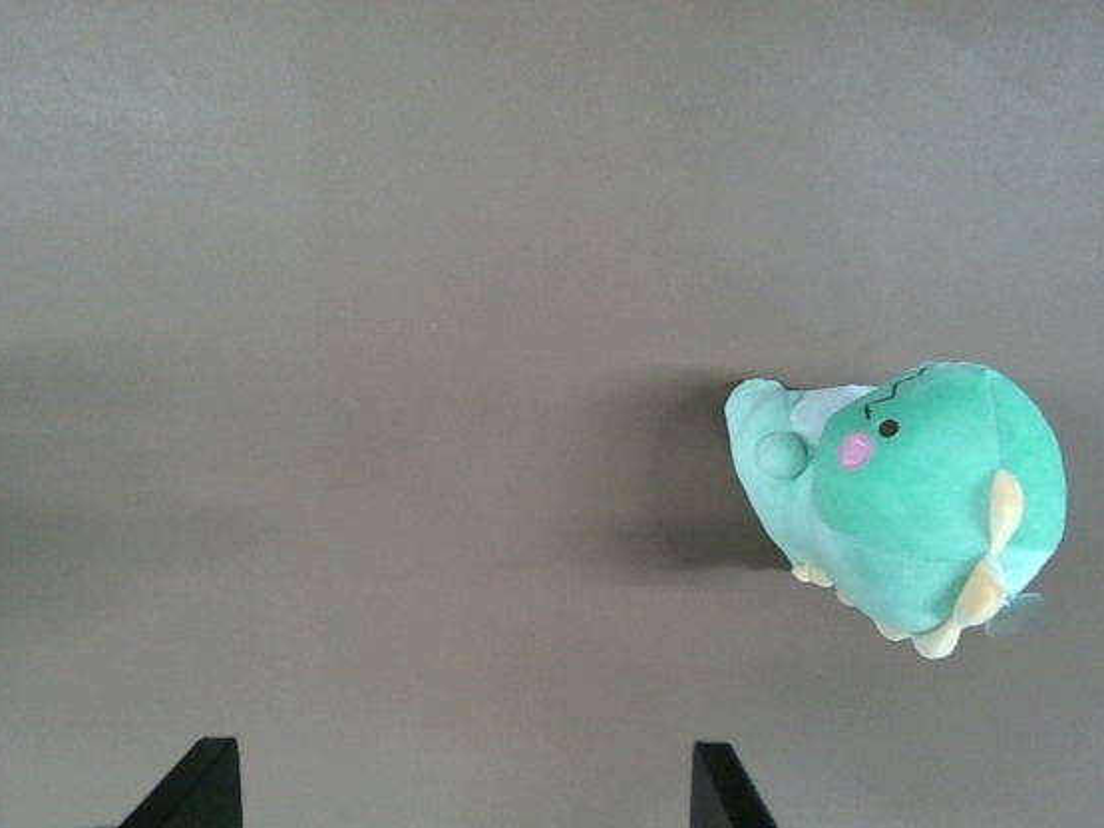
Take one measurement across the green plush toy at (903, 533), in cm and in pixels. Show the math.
Real size ≈ 12.5 cm
Endpoints: (889, 383), (915, 648)
Apparent size = √((915 - 889)² + (648 - 383)²) = 266 px
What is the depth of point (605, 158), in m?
0.432
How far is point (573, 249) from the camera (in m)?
0.447
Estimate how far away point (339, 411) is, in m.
0.471
